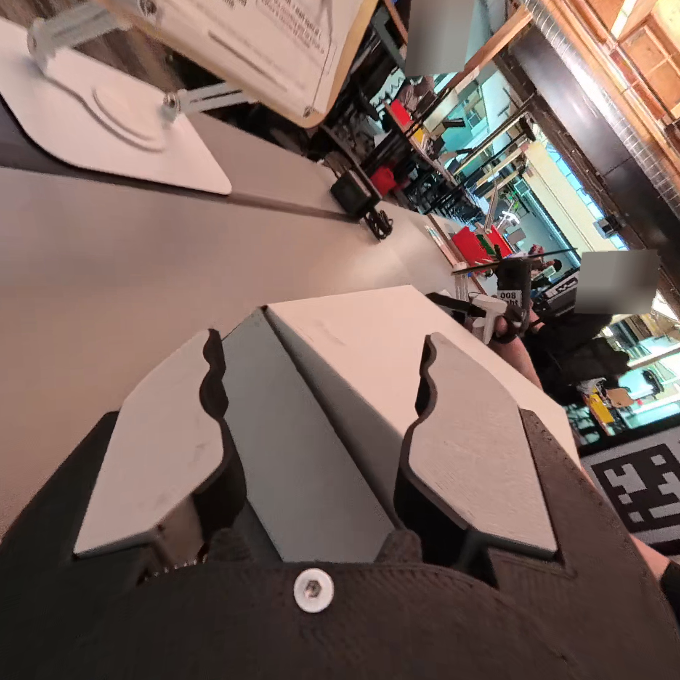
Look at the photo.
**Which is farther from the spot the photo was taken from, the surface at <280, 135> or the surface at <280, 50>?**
The surface at <280, 135>

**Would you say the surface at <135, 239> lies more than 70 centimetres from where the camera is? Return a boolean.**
False

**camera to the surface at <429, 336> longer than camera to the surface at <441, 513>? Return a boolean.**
True

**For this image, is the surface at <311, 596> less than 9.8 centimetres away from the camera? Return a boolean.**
True

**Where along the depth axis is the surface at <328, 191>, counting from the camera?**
78.8 centimetres

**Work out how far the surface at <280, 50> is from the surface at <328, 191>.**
47.4 centimetres

